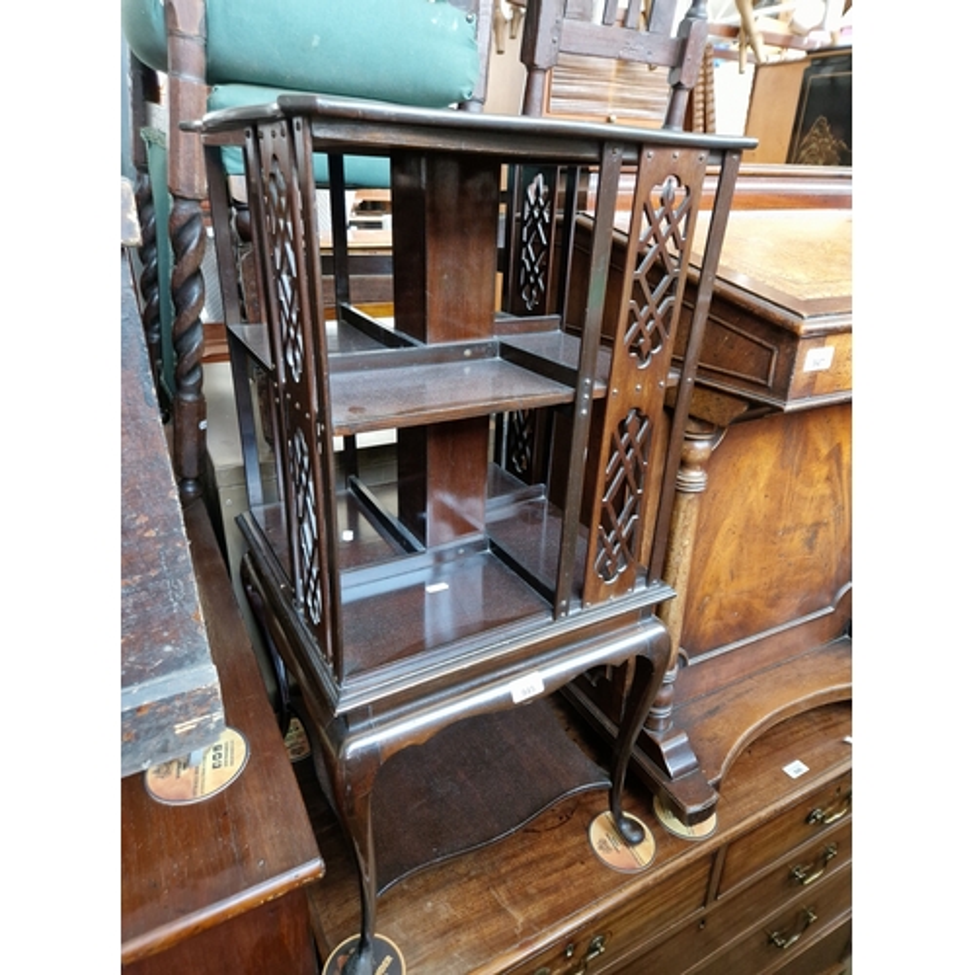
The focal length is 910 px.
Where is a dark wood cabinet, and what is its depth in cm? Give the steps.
Location: (753, 511)
Edge pixels: (701, 821), (800, 207)
Size in pixels = √((800 − 701)² + (821 − 207)²) = 622 px
Real size ≈ 84.0 cm
Distance = focal length × real size / size in pixels = 910 × 84.0 / 622 = 122.9 cm
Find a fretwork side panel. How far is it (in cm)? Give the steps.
Location: (297, 369)
Edge pixels: (273, 127), (328, 662)
Size in pixels = √((328 − 273)² + (662 − 127)²) = 538 px
Real size ≈ 47.5 cm
Distance = focal length × real size / size in pixels = 910 × 47.5 / 538 = 80.3 cm
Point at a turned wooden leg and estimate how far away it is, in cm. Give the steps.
Location: (671, 611)
Edge pixels: (663, 771), (695, 424)
Size in pixels = √((695 − 663)² + (771 − 424)²) = 348 px
Real size ≈ 43.2 cm
Distance = focal length × real size / size in pixels = 910 × 43.2 / 348 = 113.0 cm
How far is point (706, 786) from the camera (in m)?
1.210
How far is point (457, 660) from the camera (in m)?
0.907
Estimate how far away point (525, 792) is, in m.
1.190
